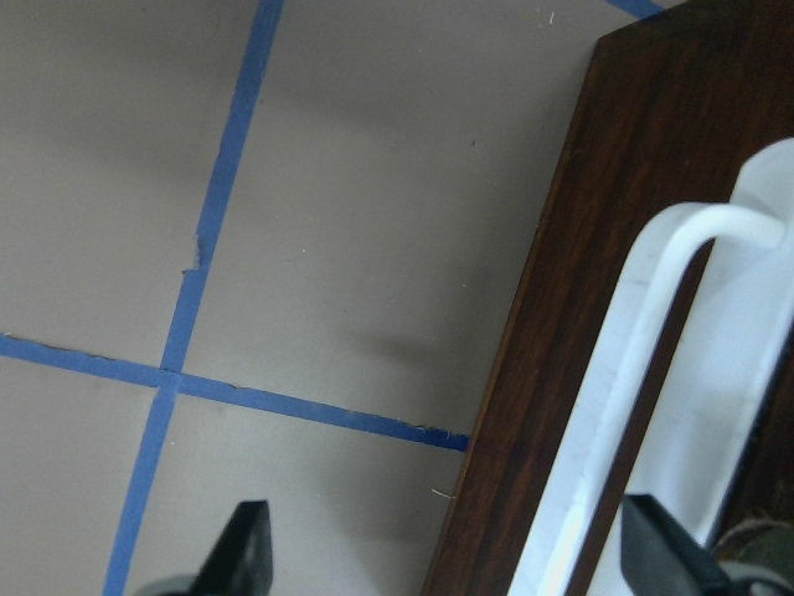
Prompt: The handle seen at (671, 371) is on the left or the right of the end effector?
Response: I'm going with right.

